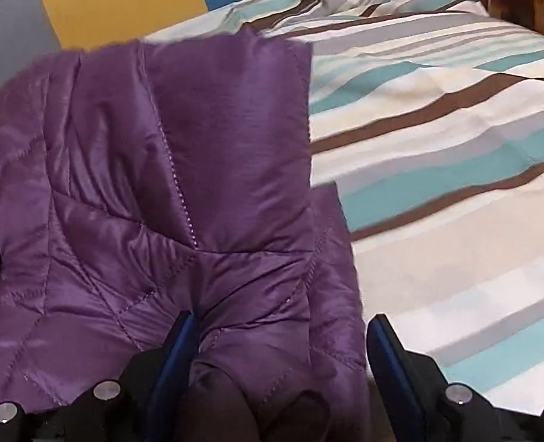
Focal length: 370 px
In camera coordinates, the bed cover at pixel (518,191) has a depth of 0.173 m.
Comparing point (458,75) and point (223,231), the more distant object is point (458,75).
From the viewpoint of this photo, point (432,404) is 0.069 m away.
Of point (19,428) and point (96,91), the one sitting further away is point (96,91).
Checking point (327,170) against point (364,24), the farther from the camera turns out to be point (364,24).
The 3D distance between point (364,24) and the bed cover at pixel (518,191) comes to 0.299 m.
